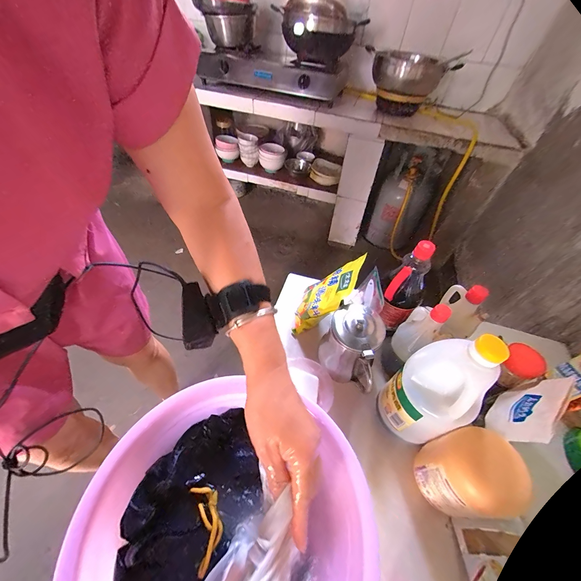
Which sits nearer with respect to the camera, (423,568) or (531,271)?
(423,568)

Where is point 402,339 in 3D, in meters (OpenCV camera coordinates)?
(0.226, 0.100, 0.528)

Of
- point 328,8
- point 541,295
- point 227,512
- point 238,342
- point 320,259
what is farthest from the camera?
point 320,259

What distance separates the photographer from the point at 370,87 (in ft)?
4.028

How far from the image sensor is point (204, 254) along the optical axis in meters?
0.296

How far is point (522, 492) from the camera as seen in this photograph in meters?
0.323

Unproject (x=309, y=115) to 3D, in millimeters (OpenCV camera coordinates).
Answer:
(86, -796, 1194)

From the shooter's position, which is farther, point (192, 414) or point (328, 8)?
point (328, 8)

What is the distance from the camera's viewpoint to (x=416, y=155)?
52.89 inches

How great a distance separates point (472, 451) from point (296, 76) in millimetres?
1550

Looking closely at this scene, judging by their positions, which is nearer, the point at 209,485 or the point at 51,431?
the point at 209,485

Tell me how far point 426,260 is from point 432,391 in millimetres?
250

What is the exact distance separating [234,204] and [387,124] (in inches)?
43.54

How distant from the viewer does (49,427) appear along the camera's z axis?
474 millimetres

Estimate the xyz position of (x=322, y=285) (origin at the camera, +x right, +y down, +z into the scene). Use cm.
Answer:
(7.7, -1.2, 63.6)

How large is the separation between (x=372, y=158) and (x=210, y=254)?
3.873ft

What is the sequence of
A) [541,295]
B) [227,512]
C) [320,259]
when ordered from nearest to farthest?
[227,512], [541,295], [320,259]

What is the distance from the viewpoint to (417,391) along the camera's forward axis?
414mm

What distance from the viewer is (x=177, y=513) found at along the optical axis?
370 mm

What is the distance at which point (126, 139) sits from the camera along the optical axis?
0.664ft

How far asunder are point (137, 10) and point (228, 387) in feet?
1.401

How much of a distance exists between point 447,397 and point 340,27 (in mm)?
1427

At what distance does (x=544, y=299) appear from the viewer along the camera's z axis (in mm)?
817
